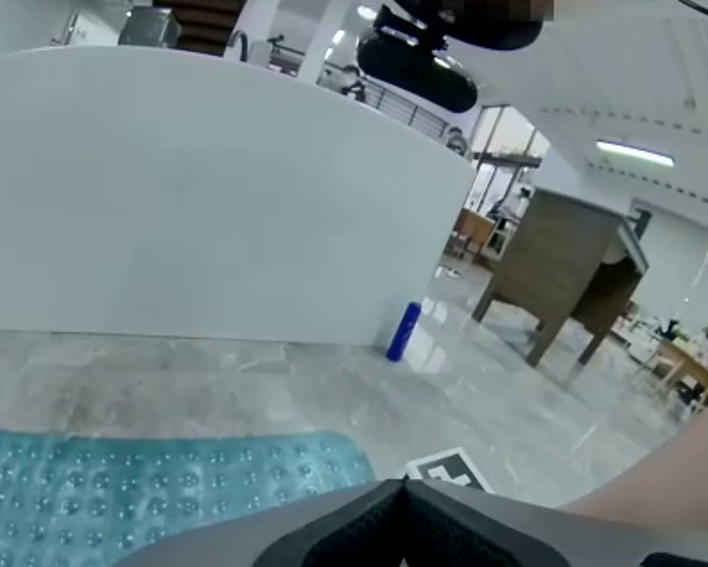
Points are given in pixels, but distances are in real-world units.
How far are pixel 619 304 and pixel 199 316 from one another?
6.552 feet

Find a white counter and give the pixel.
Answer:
[156,196]

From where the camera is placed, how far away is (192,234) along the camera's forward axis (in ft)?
1.680

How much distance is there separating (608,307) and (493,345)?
3.230ft

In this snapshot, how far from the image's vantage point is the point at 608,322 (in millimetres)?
1214

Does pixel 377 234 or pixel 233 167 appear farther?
pixel 377 234

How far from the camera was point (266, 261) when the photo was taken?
59.0 cm

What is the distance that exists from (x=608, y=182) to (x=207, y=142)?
634.0 cm

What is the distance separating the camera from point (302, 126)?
491mm

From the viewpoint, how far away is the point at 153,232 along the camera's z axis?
1.581 feet

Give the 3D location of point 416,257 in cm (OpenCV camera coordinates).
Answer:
(16.3, -7.2, 71.2)

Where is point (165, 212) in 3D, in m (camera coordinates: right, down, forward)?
(-0.349, -0.143, 0.476)

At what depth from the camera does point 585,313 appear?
4.472 feet

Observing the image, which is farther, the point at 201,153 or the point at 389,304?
the point at 389,304

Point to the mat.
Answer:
(33, 499)

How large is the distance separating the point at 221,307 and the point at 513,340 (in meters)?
1.233

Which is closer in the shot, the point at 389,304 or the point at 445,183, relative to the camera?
the point at 445,183

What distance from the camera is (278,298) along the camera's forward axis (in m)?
0.637

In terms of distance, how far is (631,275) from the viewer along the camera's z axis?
1.133m
